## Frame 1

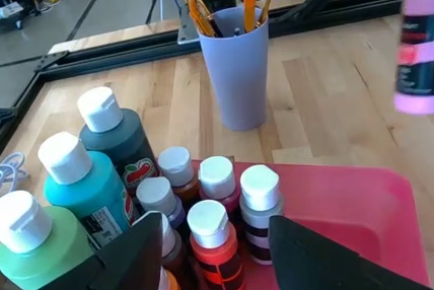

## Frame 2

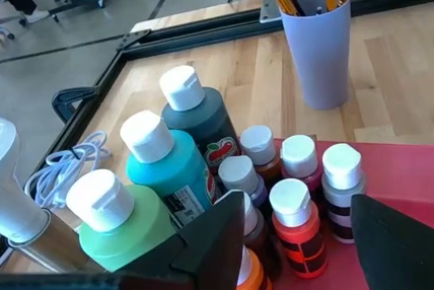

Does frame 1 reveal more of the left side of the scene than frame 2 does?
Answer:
No.
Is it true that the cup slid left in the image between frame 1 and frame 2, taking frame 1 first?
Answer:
No.
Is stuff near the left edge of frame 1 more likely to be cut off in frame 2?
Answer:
No.
